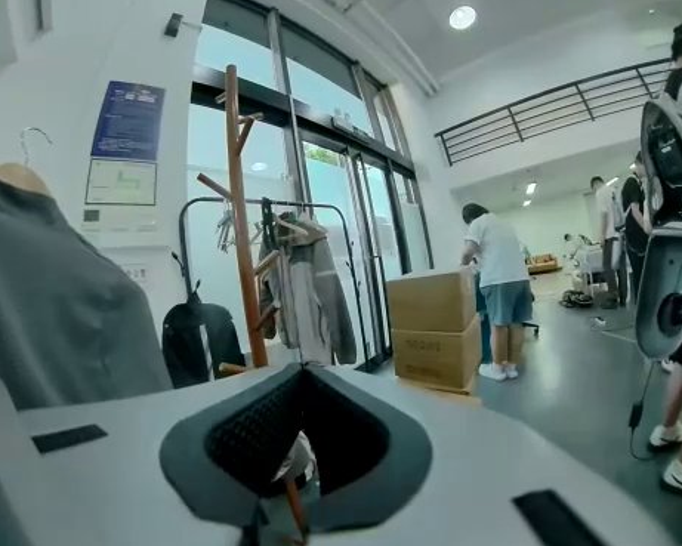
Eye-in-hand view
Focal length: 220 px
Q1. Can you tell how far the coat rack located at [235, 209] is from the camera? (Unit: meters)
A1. Roughly 0.44 m

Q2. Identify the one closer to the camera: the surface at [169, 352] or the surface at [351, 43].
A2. The surface at [169, 352]

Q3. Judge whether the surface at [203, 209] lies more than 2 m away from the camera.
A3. No

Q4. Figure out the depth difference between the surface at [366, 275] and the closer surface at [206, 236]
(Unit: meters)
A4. Roughly 1.19 m

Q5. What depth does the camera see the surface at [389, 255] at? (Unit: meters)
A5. Roughly 2.68 m

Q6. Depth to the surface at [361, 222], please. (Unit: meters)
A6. Roughly 2.28 m

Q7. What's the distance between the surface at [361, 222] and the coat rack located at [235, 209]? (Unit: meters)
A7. Roughly 1.93 m

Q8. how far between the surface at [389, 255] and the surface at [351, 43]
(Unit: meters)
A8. Roughly 3.39 m

